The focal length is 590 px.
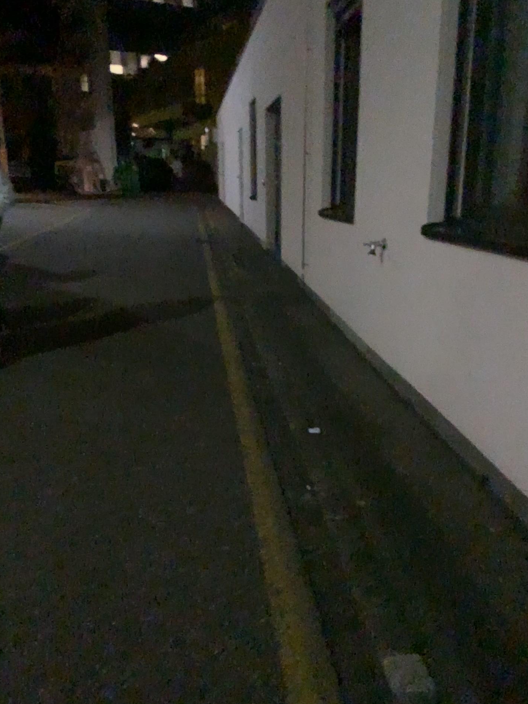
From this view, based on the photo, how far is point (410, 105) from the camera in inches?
128

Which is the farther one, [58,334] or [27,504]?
[58,334]

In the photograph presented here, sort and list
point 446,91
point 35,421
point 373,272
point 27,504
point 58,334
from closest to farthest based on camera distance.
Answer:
point 27,504
point 446,91
point 35,421
point 373,272
point 58,334

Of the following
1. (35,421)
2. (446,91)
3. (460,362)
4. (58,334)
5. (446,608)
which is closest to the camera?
(446,608)

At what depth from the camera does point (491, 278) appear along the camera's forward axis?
2.45 meters

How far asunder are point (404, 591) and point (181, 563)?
0.79 metres

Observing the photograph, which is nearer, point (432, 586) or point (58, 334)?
point (432, 586)

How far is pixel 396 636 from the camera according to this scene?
1807 millimetres

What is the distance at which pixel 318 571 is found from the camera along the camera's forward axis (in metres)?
2.12

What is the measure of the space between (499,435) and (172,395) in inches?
77.1

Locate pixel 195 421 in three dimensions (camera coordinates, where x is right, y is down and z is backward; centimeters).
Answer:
(-39, 39, -332)

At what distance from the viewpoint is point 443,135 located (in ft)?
9.66

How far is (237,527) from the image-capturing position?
93.2 inches

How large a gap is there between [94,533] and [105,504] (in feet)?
0.65

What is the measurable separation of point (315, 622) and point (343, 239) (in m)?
3.20

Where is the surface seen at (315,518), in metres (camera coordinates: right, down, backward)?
(0.21, 0.68, -2.43)

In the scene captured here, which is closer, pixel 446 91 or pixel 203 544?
pixel 203 544

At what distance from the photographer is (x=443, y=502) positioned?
2.45 meters

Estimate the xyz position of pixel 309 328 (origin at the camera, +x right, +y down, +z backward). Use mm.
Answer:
(382, -193, -4916)

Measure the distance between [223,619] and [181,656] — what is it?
7.2 inches

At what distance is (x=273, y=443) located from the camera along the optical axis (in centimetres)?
309

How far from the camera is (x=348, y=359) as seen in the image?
4.19 meters

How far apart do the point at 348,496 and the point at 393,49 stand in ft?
8.19
